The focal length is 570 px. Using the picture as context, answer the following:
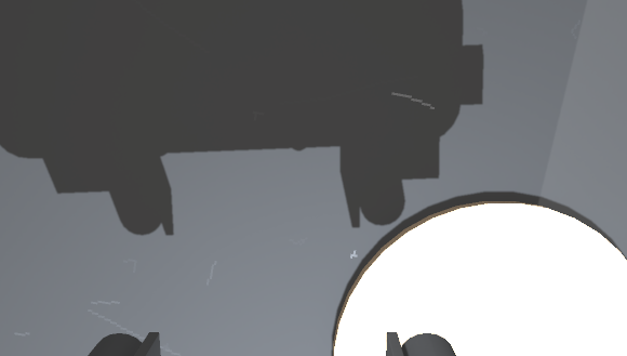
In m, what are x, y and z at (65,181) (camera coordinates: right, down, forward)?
(-0.067, 0.001, 0.151)

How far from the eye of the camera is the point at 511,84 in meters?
0.152

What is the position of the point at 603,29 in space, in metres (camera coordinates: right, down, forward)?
(0.076, -0.039, 0.151)

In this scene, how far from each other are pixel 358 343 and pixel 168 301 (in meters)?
0.054

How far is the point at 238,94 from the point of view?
150 mm

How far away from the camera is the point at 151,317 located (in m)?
0.156

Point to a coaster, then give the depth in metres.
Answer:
(502, 317), 0.155 metres

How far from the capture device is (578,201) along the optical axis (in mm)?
156

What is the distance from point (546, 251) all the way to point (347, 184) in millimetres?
57

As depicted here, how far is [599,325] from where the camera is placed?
156mm

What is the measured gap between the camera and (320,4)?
148 mm

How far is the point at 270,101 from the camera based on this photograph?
150mm

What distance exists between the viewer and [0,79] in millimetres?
147
